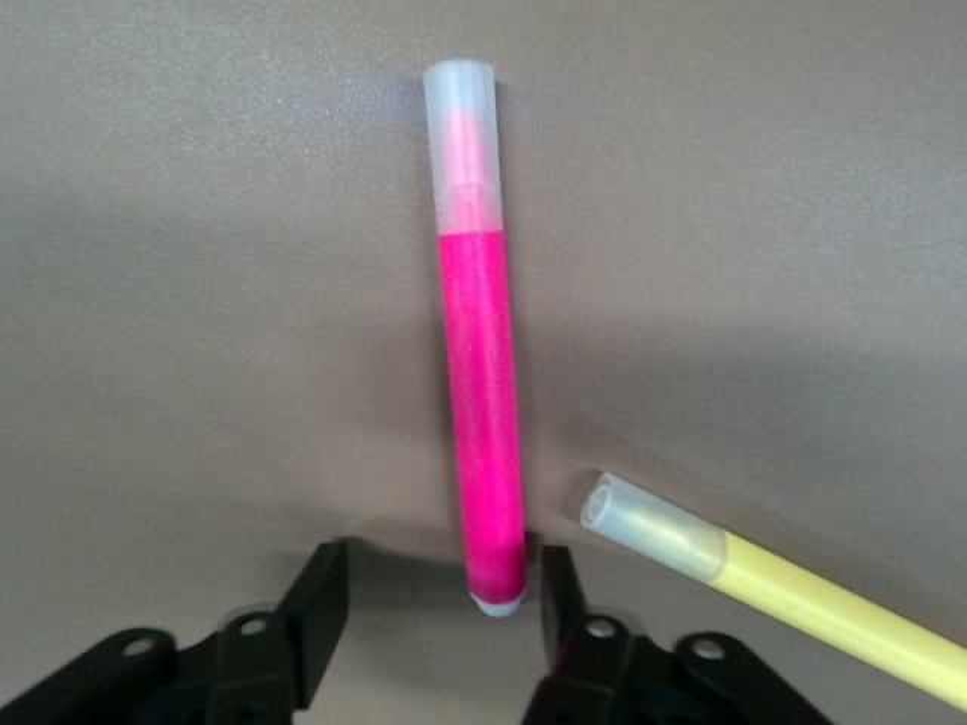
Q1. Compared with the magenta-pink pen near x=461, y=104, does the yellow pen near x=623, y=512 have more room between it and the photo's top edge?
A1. yes

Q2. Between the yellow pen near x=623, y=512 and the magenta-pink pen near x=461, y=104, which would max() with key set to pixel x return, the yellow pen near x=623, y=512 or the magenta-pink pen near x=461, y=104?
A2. the yellow pen

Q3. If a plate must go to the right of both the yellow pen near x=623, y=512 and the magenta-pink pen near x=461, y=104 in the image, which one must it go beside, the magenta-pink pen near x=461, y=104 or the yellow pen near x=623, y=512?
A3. the yellow pen

